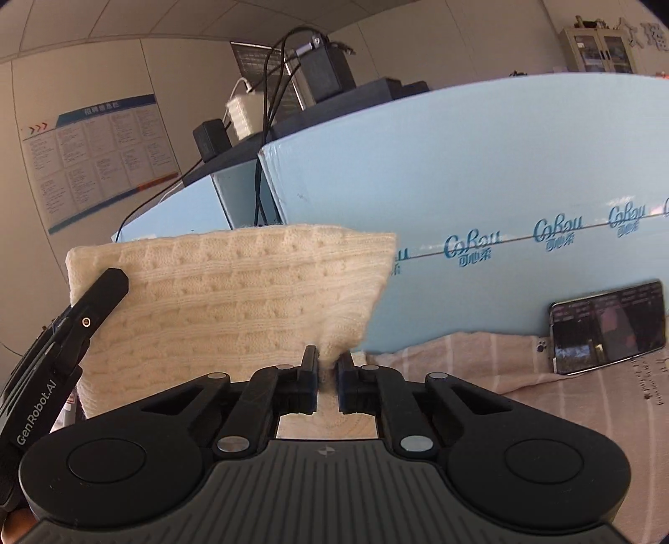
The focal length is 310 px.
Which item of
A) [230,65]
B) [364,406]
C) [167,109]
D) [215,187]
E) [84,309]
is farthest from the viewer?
[230,65]

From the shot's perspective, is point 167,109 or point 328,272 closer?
point 328,272

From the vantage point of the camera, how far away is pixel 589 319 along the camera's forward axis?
22.3 centimetres

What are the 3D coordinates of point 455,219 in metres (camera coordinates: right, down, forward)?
(0.113, -0.051, 0.249)

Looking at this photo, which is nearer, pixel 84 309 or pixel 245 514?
pixel 245 514

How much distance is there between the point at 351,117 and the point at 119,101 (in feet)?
7.986

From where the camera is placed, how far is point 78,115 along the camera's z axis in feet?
4.668

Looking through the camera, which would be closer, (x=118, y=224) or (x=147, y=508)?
(x=147, y=508)

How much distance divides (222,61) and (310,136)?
3.273 m

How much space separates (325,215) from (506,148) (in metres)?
0.173

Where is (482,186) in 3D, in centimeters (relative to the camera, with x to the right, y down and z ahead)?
(13.2, -7.7, 22.9)

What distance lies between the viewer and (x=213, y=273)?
0.453ft

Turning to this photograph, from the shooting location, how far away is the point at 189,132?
2.254 metres

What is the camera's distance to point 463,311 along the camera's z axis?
0.926 feet

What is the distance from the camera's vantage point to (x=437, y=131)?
0.222 meters

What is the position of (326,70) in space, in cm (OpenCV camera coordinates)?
(0.3, -22.2, 28.1)

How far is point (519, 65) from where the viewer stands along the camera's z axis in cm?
234.3

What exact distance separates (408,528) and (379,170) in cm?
25.5

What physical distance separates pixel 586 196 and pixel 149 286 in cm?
32.9

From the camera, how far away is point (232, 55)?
263.5 cm

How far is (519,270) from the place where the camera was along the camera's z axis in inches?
9.72

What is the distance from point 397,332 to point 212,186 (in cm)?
25.9

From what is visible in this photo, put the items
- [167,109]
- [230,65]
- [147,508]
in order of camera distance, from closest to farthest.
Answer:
[147,508] → [167,109] → [230,65]
